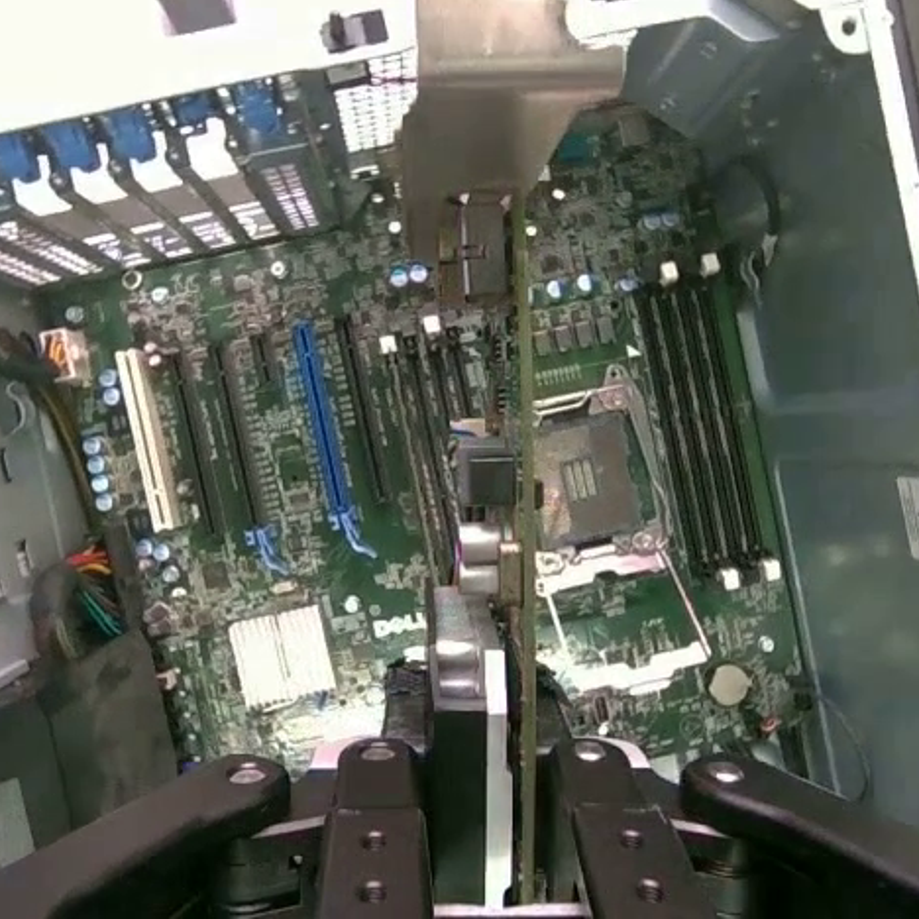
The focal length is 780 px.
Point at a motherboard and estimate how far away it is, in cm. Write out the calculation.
Position in the image: (279, 403)
Opposite edges: (139, 567), (750, 404)
Span in the image = √((750 − 139)² + (567 − 404)²) = 632 px
Real span ≈ 30.3 cm
Distance from the camera = focal length × real span ÷ span in the image = 780 × 30.3 ÷ 632 = 37.4 cm
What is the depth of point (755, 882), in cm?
9.5
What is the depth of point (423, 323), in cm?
36.4
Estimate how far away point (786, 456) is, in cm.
35.6
